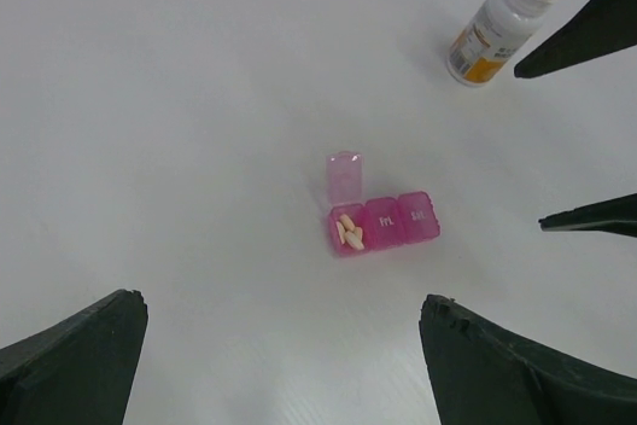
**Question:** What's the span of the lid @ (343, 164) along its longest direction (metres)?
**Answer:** 0.040 metres

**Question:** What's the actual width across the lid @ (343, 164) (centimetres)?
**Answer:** 2.7 centimetres

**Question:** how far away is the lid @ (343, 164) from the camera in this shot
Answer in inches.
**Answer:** 13.9 inches

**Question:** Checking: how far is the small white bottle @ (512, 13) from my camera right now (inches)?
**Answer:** 14.8 inches

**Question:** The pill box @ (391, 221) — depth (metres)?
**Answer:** 0.368 metres

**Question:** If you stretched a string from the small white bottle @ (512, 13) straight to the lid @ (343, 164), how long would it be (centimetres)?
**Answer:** 18.7 centimetres

